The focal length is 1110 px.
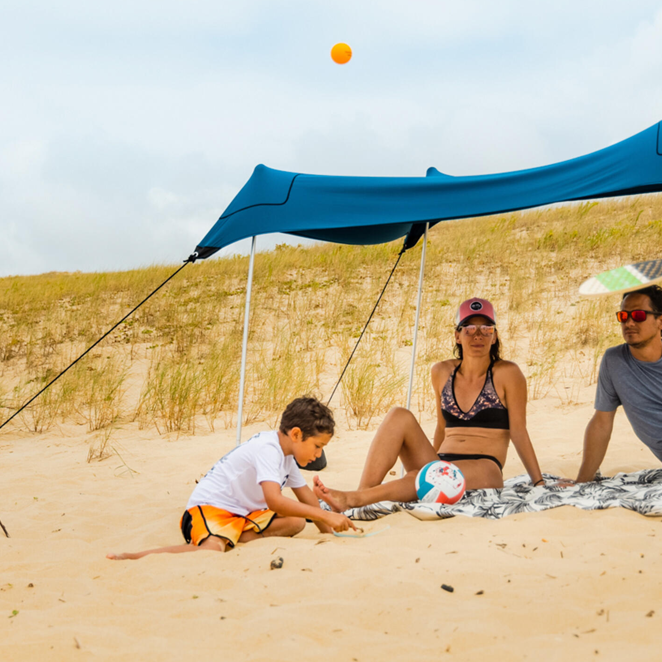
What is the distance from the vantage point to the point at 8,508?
22.9ft

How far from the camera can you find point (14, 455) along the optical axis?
874 centimetres

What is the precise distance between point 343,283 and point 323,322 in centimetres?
187

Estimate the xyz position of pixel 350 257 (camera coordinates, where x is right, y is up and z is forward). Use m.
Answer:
(0.30, 1.11, 16.88)

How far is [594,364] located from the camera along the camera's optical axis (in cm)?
1072

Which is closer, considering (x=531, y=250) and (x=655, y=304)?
(x=655, y=304)

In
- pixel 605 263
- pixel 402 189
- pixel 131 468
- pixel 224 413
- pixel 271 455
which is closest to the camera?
pixel 271 455

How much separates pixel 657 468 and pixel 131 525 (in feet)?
10.0

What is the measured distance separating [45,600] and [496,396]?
2.93 metres

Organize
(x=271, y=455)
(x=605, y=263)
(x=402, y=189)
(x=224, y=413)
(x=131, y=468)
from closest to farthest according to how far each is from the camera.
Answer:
(x=271, y=455) → (x=402, y=189) → (x=131, y=468) → (x=224, y=413) → (x=605, y=263)

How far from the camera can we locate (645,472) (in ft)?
21.0

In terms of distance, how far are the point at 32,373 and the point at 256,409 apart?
136 inches

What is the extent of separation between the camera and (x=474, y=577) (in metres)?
4.56

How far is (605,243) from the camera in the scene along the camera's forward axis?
15209 mm

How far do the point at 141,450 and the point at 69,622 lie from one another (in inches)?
177

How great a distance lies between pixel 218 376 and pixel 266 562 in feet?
18.8

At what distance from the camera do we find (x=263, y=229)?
6717 millimetres

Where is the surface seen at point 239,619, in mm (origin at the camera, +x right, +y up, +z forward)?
(-340, -1075, 4128)

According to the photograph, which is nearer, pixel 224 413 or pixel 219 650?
pixel 219 650

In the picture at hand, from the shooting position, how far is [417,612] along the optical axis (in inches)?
163

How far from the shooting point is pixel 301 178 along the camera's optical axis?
22.1ft

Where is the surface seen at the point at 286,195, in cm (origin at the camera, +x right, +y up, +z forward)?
(-27, 81, 671)

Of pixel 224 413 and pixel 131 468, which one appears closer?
pixel 131 468
